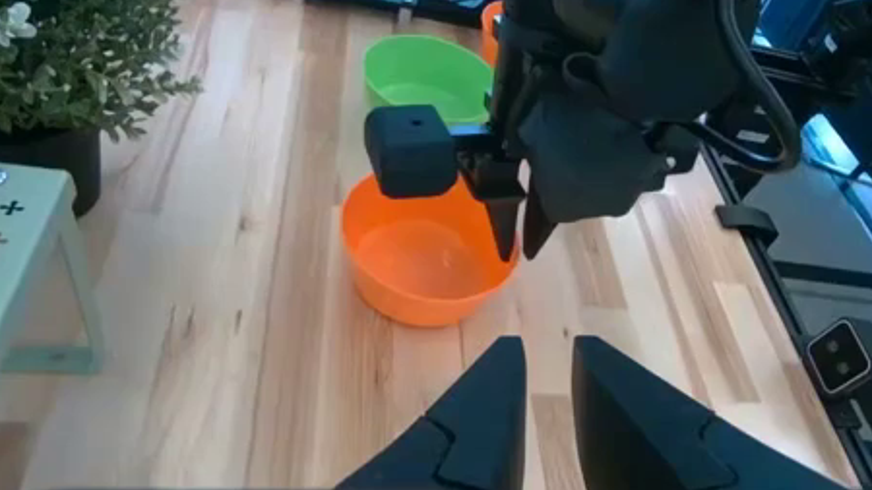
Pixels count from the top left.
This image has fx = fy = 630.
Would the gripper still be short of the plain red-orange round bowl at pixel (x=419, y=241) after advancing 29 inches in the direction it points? No
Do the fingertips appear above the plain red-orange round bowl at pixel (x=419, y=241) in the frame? No
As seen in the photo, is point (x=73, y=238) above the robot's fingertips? Yes
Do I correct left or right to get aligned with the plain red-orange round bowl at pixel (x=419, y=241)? Left
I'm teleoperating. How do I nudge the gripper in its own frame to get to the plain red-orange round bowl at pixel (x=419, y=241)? Left 2.6 inches, down 3.4 inches, forward 13.2 inches
